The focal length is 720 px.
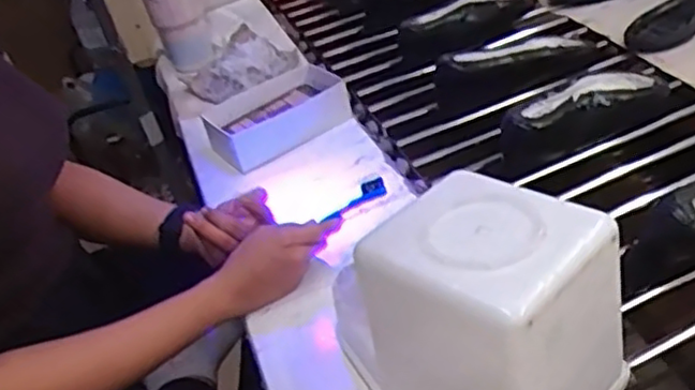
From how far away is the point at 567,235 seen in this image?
18.71 inches

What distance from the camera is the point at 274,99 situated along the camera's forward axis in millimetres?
1051

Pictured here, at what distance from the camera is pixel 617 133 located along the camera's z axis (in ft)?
2.97

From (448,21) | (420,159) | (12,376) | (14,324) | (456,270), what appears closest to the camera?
(456,270)

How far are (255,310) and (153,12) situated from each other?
26.09 inches

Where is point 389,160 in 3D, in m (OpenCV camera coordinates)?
(0.054, -0.044, 0.910)

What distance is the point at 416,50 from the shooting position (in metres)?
1.16

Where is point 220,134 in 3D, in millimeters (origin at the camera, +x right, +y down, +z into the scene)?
(-177, -85, 1020)

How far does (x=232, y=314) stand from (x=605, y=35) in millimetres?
776

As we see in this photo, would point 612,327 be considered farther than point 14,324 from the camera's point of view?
No

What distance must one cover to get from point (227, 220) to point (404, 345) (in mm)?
310

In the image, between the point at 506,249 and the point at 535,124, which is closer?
the point at 506,249

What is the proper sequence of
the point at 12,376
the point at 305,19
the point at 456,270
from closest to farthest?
the point at 456,270, the point at 12,376, the point at 305,19

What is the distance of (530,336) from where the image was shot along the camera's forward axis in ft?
1.44

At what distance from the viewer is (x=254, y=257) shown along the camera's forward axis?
0.73m

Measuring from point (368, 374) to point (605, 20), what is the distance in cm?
83.0

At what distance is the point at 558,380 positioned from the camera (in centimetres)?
47.9

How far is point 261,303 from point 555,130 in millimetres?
412

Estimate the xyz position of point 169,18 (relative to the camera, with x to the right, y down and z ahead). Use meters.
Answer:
(-0.296, -0.296, 1.222)

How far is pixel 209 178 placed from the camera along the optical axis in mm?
991

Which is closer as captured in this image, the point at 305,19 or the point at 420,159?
the point at 420,159

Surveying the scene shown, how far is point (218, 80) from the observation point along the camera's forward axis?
1.15 m

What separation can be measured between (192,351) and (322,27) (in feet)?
2.42
